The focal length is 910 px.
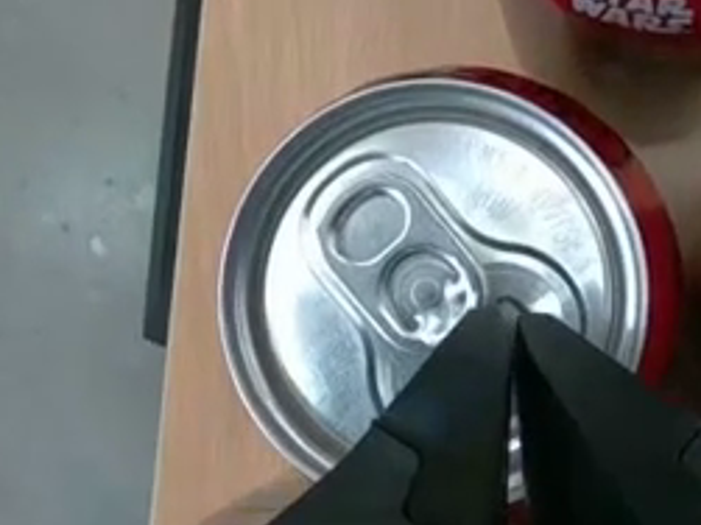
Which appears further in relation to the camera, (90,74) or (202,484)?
(90,74)

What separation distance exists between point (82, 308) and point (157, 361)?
0.456 ft

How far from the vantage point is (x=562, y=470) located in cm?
8.1

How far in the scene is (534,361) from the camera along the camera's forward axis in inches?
3.53

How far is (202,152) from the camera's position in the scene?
24.6 centimetres

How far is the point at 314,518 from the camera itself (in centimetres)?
6.1

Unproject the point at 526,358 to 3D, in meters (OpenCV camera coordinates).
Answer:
(0.018, 0.010, 0.092)

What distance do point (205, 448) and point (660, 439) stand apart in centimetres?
18.9

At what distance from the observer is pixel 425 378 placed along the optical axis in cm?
8.5

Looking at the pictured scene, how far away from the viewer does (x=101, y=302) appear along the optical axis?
4.338 feet

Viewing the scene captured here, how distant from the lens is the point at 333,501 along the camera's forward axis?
63 millimetres

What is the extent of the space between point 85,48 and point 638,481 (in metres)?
1.385

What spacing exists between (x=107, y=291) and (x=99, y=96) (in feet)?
0.930

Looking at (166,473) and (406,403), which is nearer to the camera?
(406,403)

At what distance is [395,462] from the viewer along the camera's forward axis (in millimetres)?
69

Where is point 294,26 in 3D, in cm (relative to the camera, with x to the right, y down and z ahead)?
(-1.4, -6.3, 23.9)
